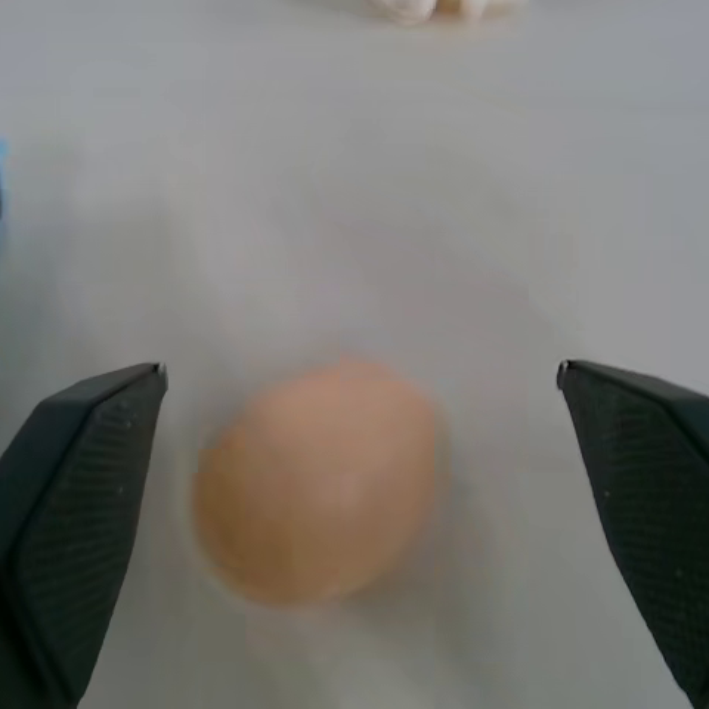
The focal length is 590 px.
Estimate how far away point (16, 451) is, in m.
0.066
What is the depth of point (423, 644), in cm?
9.3
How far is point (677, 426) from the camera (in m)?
0.070
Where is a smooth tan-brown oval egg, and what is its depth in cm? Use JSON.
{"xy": [315, 491], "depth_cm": 9.5}
